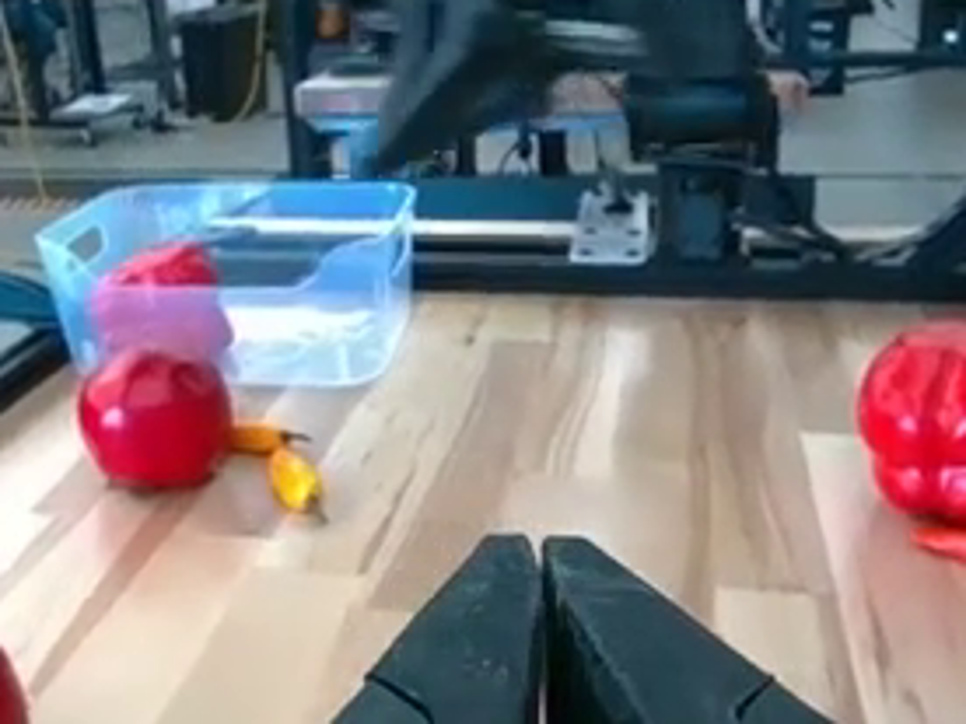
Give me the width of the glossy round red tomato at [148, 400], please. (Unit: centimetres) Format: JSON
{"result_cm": 6.5}
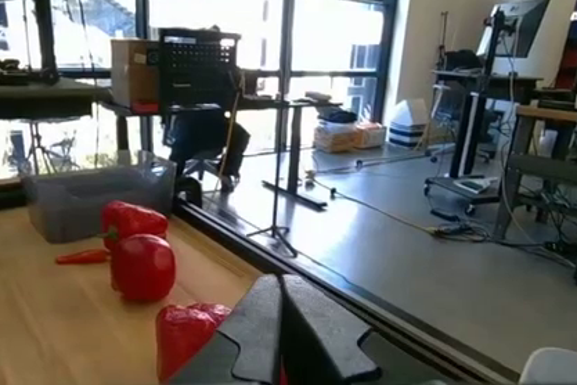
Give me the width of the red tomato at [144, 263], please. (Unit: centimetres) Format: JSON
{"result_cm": 6.2}
